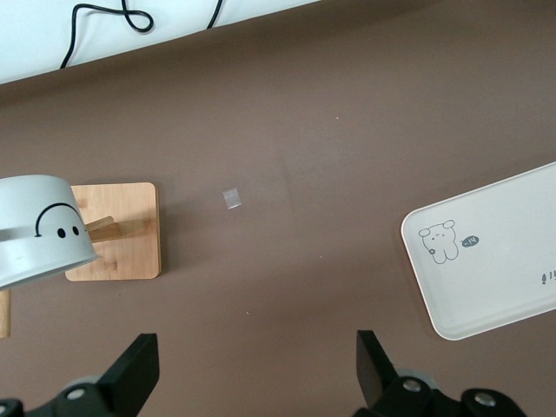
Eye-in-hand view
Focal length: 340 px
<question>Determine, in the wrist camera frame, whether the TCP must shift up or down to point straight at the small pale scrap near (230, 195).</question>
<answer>up</answer>
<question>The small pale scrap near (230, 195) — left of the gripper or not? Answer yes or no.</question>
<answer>Yes.</answer>
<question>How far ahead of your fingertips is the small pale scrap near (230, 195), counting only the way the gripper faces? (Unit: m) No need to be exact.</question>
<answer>0.40</answer>
